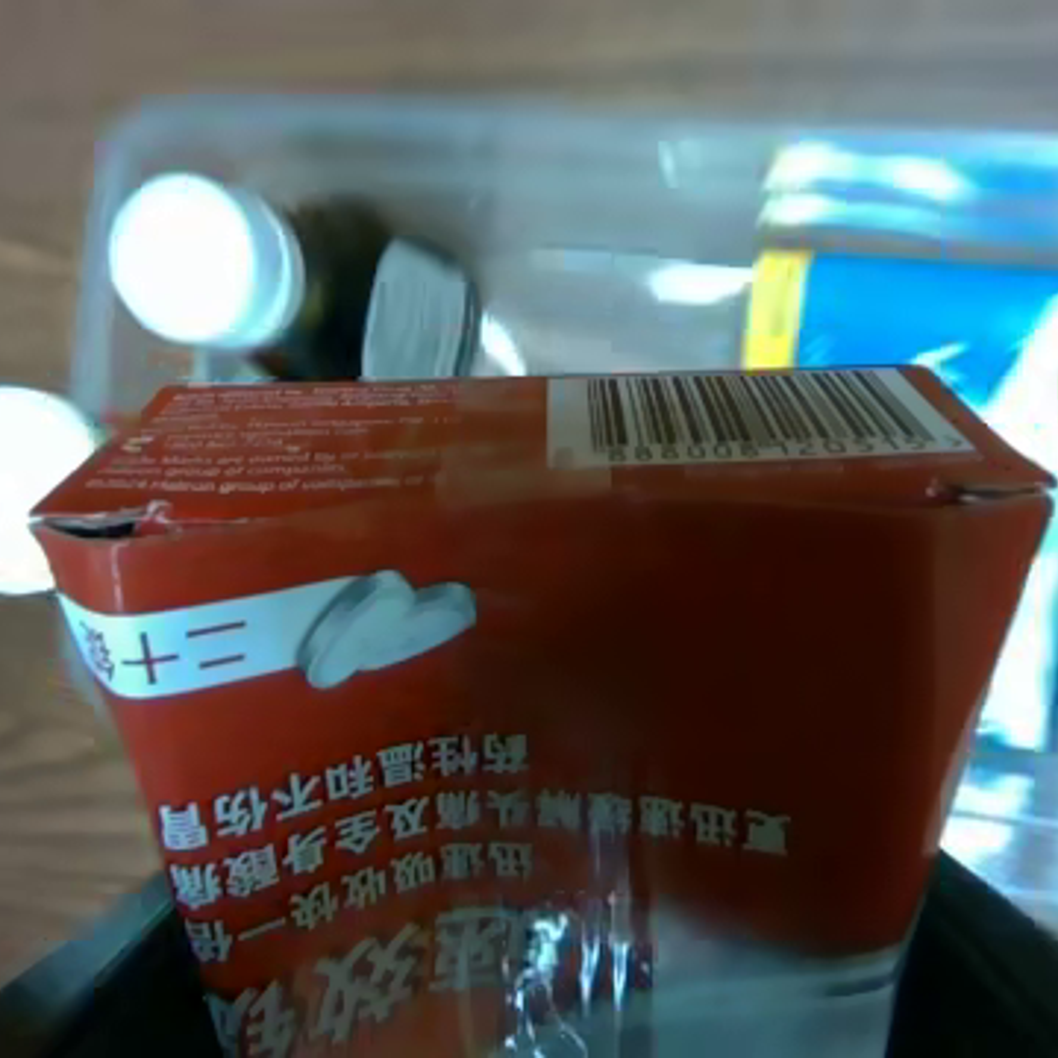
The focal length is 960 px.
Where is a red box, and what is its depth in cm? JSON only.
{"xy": [536, 677], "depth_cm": 6.3}
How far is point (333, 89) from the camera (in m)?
0.249
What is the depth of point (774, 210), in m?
0.231
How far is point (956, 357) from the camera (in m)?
0.192
